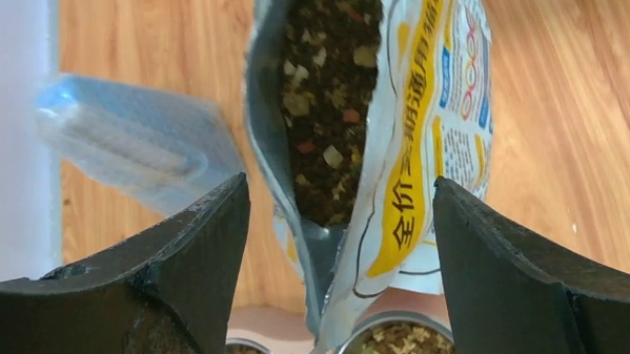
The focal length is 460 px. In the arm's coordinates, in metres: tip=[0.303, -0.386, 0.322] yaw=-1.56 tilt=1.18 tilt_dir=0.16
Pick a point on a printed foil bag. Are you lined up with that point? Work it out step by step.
Printed foil bag: pixel (366, 254)
Where the gripper would land if it went straight down: (376, 201)
Error right in the picture ≈ -0.006 m
Error up in the picture ≈ -0.022 m
Picture right, in the arm's axes = (cos(yaw), sin(yaw)) = (cos(-1.56), sin(-1.56)) = (0.011, -1.000)
Picture up, in the arm's axes = (-sin(yaw), cos(yaw)) = (1.000, 0.011)
Move = error right × picture right + error up × picture up = -0.006 × (0.011, -1.000) + (-0.022) × (1.000, 0.011) = (-0.022, 0.006) m
Goal = tip + move = (0.303, -0.386) + (-0.022, 0.006) = (0.281, -0.380) m
Distance to move = √((-0.022)² + 0.006²) = 0.023 m
Lined up (within 0.02 m)? 0.023 ≥ 0.02, so no
